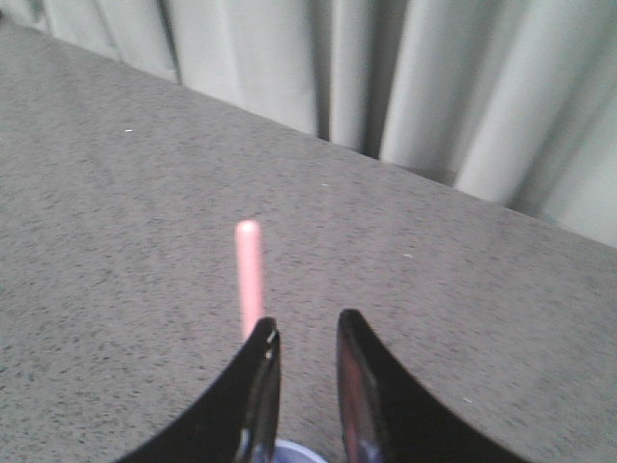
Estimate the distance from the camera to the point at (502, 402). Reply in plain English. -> Close to 331 millimeters.
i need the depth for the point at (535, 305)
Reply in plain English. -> Estimated at 383 millimeters.
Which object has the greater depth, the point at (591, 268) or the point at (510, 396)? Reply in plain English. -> The point at (591, 268) sits farther back.
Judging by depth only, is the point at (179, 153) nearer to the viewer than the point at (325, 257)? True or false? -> false
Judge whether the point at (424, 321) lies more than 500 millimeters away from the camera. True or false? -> false
